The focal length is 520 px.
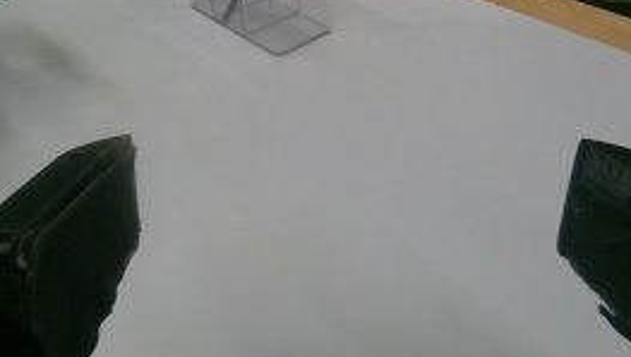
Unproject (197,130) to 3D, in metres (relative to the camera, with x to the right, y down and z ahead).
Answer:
(-0.074, -0.030, 0.326)

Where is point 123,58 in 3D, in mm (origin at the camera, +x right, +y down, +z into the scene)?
(-147, -92, 389)

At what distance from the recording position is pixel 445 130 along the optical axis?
0.322m

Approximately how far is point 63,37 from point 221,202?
24.2 centimetres

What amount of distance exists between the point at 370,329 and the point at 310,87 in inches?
7.20

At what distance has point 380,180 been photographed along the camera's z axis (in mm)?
293

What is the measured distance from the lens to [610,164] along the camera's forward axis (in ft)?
0.262

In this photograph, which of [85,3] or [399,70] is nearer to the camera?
[399,70]

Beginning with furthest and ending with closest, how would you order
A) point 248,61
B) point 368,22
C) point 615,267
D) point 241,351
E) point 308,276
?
point 368,22
point 248,61
point 308,276
point 241,351
point 615,267

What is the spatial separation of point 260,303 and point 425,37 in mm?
258

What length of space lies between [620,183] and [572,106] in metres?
0.288

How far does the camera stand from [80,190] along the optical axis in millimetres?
75

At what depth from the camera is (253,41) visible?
0.396 metres

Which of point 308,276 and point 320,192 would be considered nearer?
point 308,276

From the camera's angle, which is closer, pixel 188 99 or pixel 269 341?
pixel 269 341

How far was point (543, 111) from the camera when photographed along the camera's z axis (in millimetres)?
335

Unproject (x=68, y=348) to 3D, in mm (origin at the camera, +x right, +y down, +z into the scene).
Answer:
(-34, 24, 72)

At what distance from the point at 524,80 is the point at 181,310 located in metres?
0.270

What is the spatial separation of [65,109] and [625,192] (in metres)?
0.345

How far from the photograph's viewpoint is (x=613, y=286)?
8.3cm

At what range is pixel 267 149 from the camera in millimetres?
313

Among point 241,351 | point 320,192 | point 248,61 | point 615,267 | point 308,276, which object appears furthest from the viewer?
point 248,61

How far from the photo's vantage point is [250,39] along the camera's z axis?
1.300 ft
